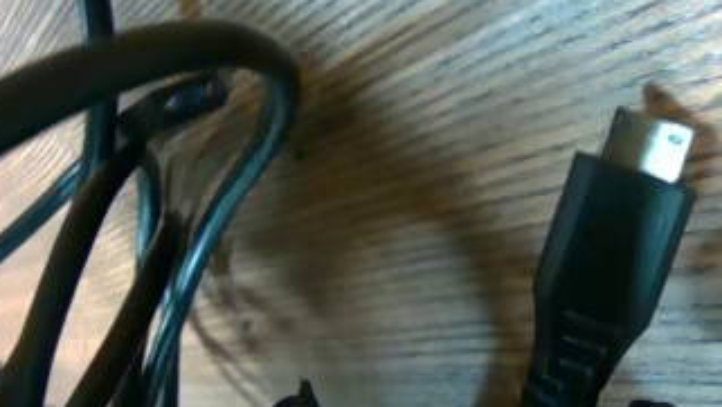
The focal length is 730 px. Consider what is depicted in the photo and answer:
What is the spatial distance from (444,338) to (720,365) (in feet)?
0.18

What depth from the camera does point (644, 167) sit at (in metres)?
0.09

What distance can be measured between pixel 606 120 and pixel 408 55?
0.03m

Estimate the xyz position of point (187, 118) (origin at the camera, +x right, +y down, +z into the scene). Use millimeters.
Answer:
(-34, -17, 154)

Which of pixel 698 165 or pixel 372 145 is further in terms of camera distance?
pixel 372 145

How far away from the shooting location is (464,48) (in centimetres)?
10.4

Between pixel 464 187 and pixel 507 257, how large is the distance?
1.3cm

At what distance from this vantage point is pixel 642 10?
82mm

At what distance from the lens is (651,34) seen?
0.08 m

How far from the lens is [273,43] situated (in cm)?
11.8

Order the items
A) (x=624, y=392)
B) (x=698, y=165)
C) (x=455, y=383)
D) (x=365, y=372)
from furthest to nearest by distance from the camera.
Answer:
1. (x=365, y=372)
2. (x=455, y=383)
3. (x=624, y=392)
4. (x=698, y=165)

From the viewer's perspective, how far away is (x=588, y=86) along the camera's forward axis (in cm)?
9.2

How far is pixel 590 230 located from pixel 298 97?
6.1 centimetres

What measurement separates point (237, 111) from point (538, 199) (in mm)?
72

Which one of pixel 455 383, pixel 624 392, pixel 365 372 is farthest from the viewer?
pixel 365 372

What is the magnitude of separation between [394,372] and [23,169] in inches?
6.32

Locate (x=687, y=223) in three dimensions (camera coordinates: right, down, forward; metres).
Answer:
(0.043, 0.003, 0.091)

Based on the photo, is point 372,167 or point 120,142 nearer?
point 372,167

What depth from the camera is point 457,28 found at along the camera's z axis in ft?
0.34

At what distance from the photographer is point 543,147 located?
10.2cm

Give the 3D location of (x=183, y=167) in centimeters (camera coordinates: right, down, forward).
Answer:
(-4.1, -0.9, 18.1)

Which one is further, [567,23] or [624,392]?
[624,392]

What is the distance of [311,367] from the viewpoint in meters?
0.18
